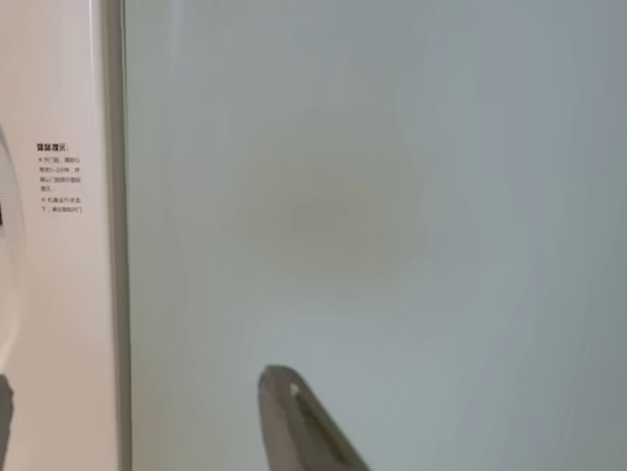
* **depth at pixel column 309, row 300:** 42.0cm
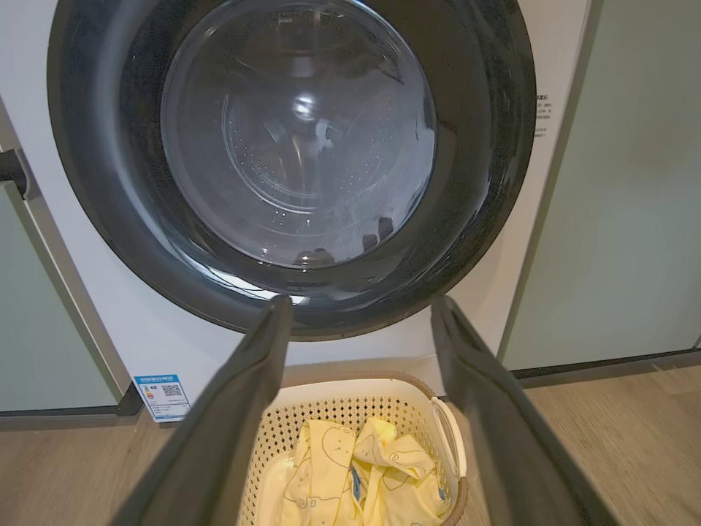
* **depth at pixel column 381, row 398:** 56.0cm
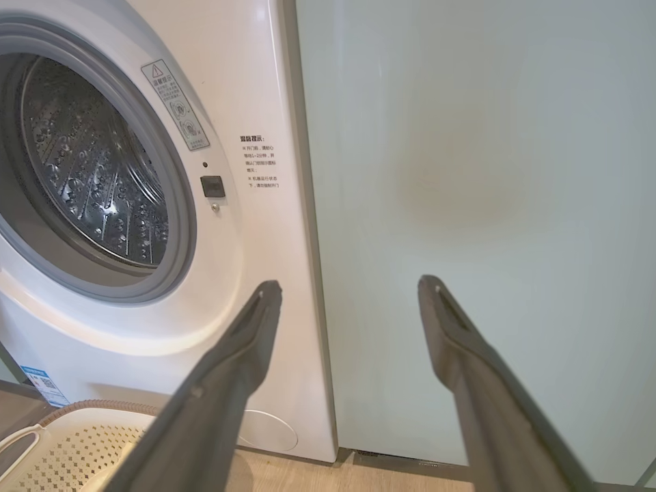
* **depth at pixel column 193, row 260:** 40.1cm
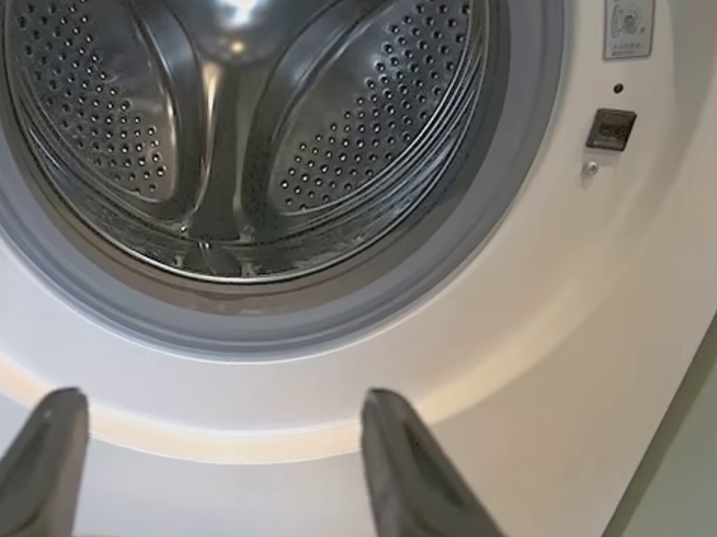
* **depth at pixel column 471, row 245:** 45.5cm
